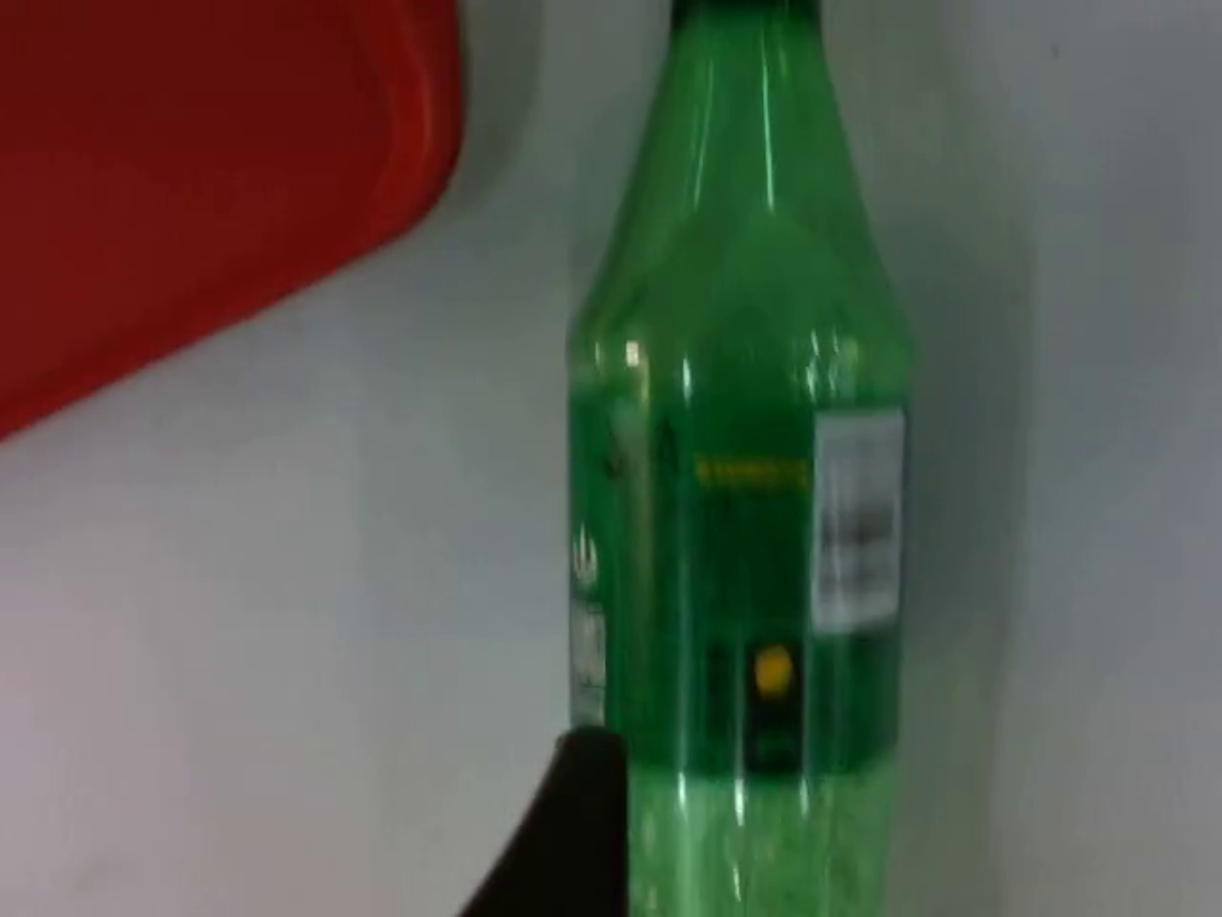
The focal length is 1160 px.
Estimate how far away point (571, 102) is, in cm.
24.3
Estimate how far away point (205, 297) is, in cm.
24.2
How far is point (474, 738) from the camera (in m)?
0.261
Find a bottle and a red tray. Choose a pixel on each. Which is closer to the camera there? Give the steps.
Bottle: pixel (739, 348), depth ≈ 18.9 cm
Red tray: pixel (205, 153), depth ≈ 24.5 cm
Comparison: 18.9 < 24.5
Answer: bottle
